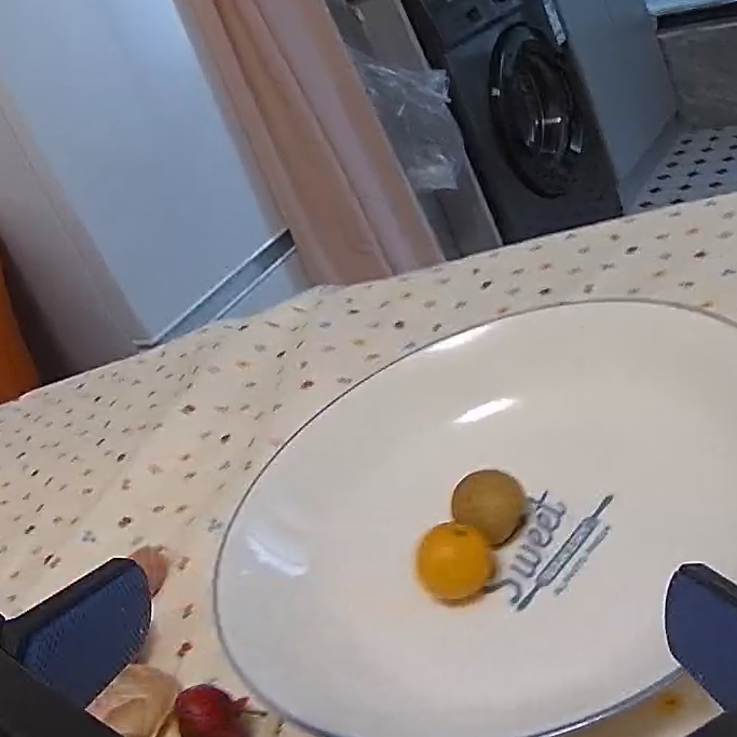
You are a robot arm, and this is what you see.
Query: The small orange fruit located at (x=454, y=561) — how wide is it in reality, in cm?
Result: 2.7 centimetres
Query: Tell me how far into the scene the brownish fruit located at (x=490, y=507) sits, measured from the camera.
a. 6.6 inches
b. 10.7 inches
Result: b.
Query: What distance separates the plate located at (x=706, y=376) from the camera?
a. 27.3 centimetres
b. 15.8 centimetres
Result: a.
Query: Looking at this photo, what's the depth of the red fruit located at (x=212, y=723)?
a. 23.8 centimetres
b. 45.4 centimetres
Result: a.
